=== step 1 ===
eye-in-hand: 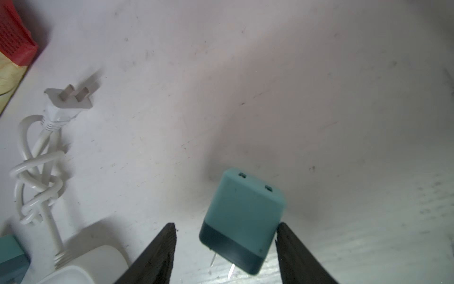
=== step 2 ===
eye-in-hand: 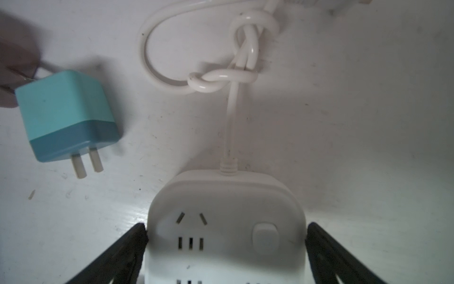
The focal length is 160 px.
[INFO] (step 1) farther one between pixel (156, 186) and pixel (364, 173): Pixel (156, 186)
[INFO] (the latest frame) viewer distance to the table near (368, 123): 12.0 cm
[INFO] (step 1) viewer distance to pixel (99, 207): 15.0 cm
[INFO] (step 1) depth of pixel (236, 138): 11.9 cm
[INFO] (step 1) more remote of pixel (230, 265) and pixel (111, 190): Pixel (111, 190)
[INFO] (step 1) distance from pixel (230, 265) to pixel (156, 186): 8.2 cm
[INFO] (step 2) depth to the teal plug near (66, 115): 9.5 cm
